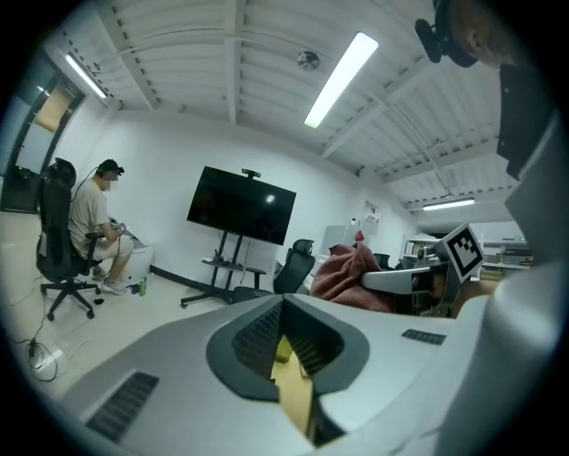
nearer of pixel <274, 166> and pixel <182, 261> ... Pixel <182, 261>.
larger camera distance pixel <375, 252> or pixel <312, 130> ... Pixel <375, 252>.
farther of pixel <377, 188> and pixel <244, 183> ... Pixel <377, 188>.
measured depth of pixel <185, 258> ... 2.1 meters.
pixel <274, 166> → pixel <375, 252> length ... 3.5 meters.
